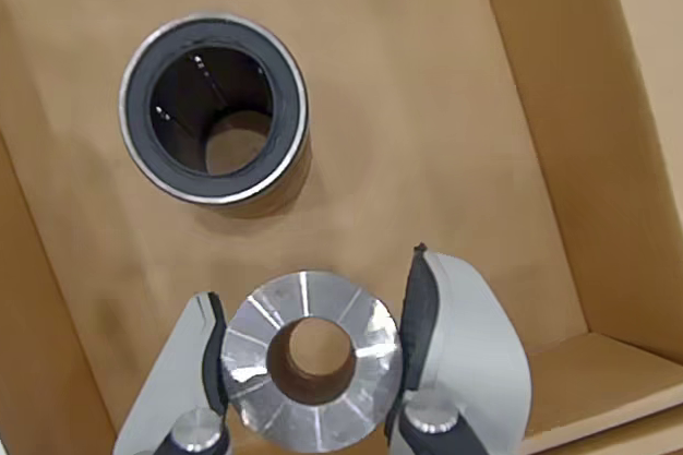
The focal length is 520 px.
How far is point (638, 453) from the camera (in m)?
0.15
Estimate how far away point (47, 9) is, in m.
0.20
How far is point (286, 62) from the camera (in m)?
0.14
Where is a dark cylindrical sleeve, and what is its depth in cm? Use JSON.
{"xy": [214, 106], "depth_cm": 18.5}
